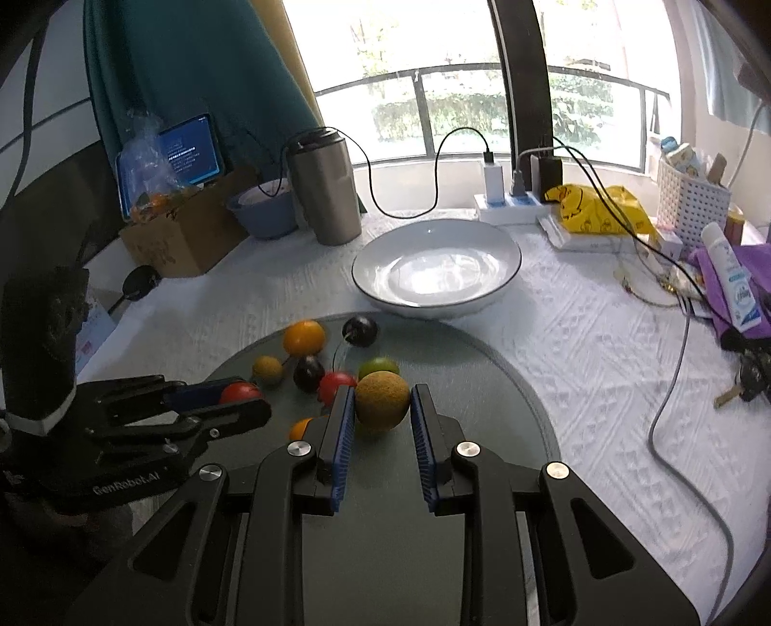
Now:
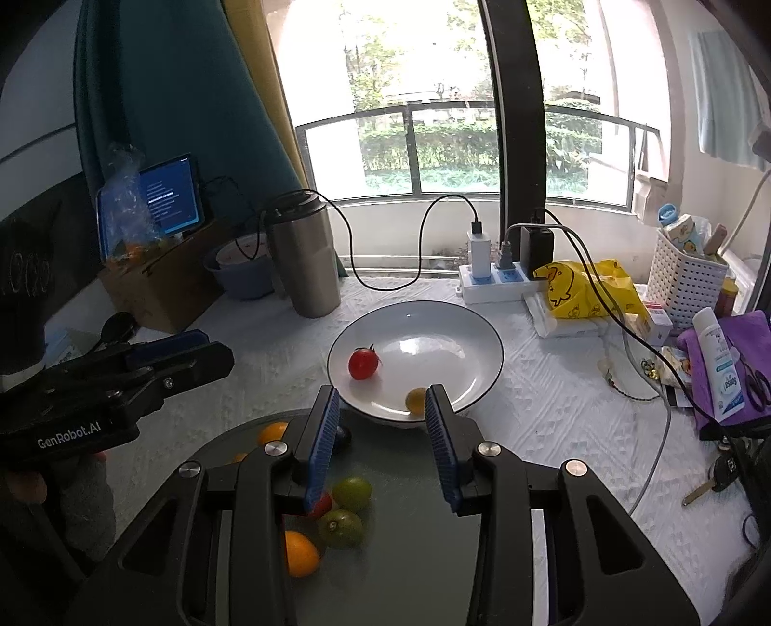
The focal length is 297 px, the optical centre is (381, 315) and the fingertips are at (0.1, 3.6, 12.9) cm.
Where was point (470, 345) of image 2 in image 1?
[488, 252]
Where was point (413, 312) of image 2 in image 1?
[433, 228]
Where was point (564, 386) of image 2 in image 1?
[583, 289]
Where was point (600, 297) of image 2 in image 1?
[610, 210]
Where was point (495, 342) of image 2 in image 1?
[511, 246]
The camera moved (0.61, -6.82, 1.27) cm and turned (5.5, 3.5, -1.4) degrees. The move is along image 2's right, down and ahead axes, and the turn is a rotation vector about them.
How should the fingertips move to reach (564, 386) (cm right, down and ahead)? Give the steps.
Same point in image 1: (583, 289)
Lens distortion: too large to triangulate
Depth ~ 24.9 cm
Right of the camera ~ 18.2 cm
Down from the camera ~ 7.1 cm
Offset = (right, down, depth) - fingertips = (18.2, 7.1, 24.9) - (0.1, 3.6, 12.9) = (18.1, 3.5, 12.0) cm
Between the fingers? no
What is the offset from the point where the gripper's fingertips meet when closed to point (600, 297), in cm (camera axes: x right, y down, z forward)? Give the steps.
Same point in image 1: (610, 210)
Lens distortion: too large to triangulate
Depth ~ 24.9 cm
Right of the camera ~ 22.9 cm
Down from the camera ~ -1.9 cm
Offset = (right, down, depth) - fingertips = (22.9, -1.9, 24.9) - (0.1, 3.6, 12.9) = (22.8, -5.5, 12.0) cm
Between the fingers? no
